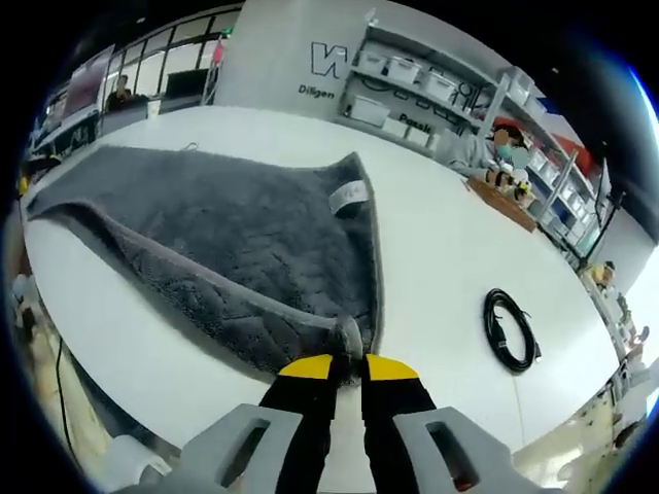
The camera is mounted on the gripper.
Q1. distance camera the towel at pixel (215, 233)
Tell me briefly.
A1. Maybe 6.7 in.

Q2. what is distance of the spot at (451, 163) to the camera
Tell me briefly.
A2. Estimated at 45.8 in.

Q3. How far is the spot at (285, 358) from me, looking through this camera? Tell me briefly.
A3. 4.3 in, roughly.

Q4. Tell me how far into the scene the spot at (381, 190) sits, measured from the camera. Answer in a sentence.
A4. Its depth is about 14.5 in.

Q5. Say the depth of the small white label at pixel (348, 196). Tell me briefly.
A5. Roughly 9.8 in from the viewpoint.

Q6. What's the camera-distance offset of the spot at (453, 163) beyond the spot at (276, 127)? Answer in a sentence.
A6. It's 22.0 in farther away.

